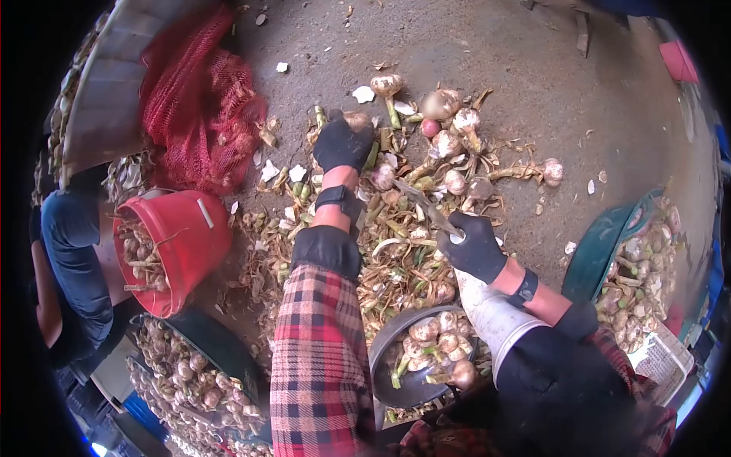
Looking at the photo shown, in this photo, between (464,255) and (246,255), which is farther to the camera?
(246,255)

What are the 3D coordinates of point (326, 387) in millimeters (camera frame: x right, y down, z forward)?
(-48, 131, 167)

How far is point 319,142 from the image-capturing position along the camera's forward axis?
1.090 feet

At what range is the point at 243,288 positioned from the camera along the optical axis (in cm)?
52.4

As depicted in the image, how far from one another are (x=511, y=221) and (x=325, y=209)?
1.296 feet

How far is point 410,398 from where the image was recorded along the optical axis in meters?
0.455

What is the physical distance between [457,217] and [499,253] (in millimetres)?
81

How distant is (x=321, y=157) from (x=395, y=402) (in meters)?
0.527

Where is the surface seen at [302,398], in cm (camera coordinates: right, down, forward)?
(-6.5, 13.5, 15.2)

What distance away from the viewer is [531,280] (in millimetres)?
273

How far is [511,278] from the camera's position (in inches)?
11.19

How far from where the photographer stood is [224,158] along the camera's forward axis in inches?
14.75

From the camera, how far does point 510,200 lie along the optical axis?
44.4 cm

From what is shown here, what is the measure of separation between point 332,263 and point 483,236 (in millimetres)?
195

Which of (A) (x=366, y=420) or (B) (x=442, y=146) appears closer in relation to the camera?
(A) (x=366, y=420)

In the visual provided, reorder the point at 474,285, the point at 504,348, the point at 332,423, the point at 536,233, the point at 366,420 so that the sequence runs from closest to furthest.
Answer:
the point at 332,423, the point at 366,420, the point at 504,348, the point at 474,285, the point at 536,233

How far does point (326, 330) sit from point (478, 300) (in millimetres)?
289

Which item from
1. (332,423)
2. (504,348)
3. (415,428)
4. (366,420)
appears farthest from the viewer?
(415,428)

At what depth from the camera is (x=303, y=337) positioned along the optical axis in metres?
0.195

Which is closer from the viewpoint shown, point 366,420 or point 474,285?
point 366,420

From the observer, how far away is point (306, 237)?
0.255 meters

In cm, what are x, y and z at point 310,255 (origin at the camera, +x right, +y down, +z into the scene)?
(-7.8, 2.2, 24.9)

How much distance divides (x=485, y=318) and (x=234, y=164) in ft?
1.758
